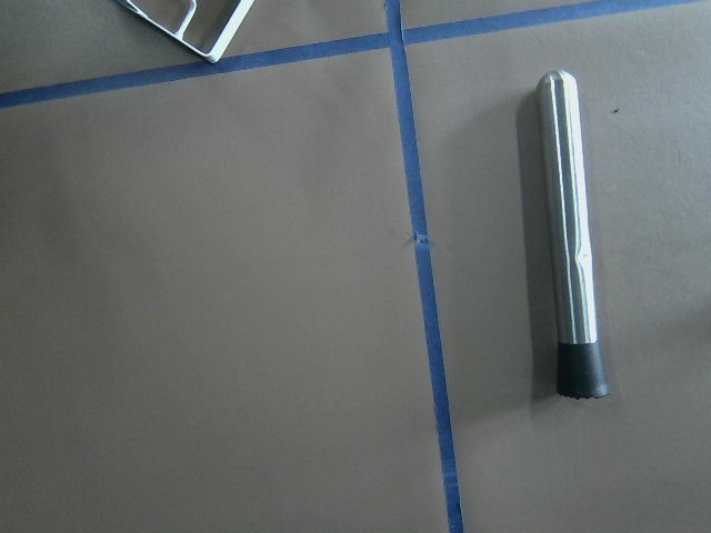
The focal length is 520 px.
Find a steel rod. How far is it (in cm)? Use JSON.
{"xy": [572, 232], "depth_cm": 32.8}
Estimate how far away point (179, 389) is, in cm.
36.7
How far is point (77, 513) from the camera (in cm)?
37.7
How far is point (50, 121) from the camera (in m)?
0.36
